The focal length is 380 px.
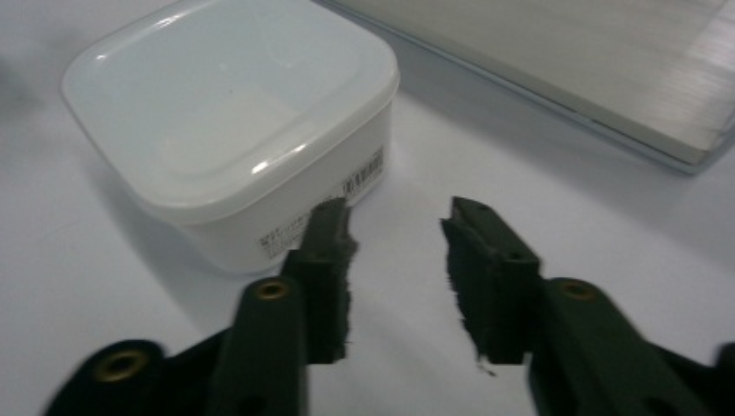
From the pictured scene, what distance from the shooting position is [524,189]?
0.19 metres

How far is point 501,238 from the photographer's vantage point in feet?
0.26

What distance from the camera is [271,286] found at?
72 mm

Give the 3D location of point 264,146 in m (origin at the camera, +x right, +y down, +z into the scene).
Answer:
(-0.035, -0.021, 0.128)

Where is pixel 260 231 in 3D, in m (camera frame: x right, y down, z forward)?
(-0.041, 0.009, 0.146)

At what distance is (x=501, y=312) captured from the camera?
0.245 feet

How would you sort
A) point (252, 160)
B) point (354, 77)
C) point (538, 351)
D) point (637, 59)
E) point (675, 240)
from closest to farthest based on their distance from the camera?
point (538, 351) → point (252, 160) → point (354, 77) → point (675, 240) → point (637, 59)

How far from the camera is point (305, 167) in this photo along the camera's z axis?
0.434 ft

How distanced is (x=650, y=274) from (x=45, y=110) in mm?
360

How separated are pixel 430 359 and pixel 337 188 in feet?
0.27

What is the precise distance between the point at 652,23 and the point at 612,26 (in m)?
0.02

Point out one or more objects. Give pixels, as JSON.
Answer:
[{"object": "container", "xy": [224, 111]}]

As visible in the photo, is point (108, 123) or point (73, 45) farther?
point (73, 45)

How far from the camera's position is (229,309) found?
0.544 feet

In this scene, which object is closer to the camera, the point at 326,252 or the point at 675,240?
the point at 326,252

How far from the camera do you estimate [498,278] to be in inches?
2.87

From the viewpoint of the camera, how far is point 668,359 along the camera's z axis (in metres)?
0.06

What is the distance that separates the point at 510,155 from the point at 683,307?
10.0cm
